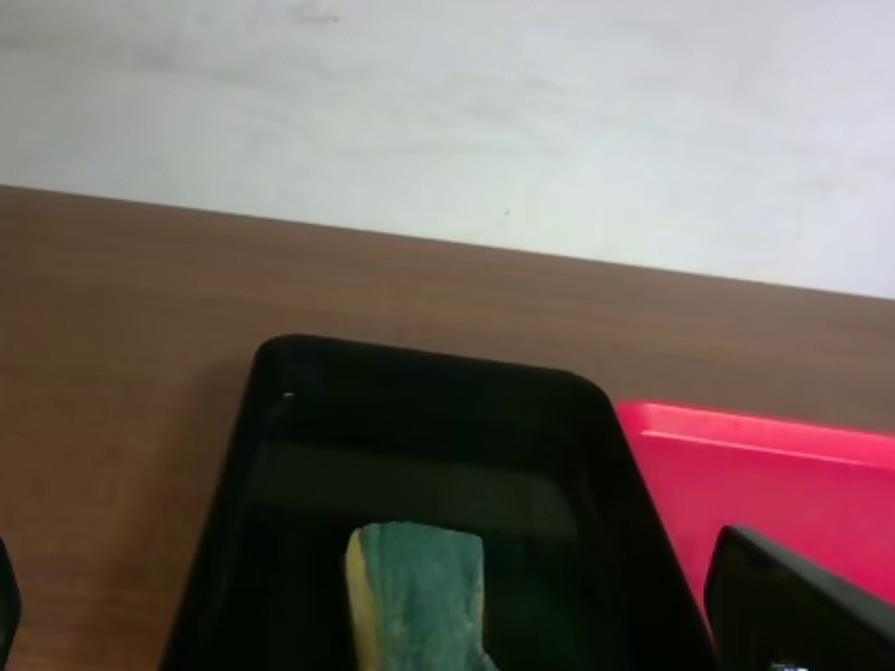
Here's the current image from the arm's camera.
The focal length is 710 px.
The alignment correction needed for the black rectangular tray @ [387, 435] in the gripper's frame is 0.4 inches right and 5.9 inches down.
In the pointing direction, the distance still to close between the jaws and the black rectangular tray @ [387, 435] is 9.5 inches.
